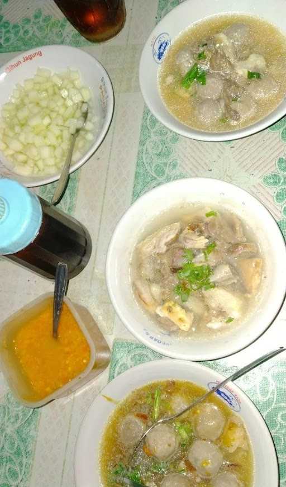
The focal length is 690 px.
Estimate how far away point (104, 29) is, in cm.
78.1
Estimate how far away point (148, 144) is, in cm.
75.4
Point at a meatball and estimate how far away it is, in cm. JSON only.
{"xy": [162, 441], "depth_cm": 66.3}
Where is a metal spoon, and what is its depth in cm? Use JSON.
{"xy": [67, 164], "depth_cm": 72.6}
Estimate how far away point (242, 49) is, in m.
0.729
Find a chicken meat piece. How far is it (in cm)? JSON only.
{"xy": [159, 240], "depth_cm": 68.2}
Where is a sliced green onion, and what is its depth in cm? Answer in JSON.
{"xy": [156, 404], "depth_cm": 67.7}
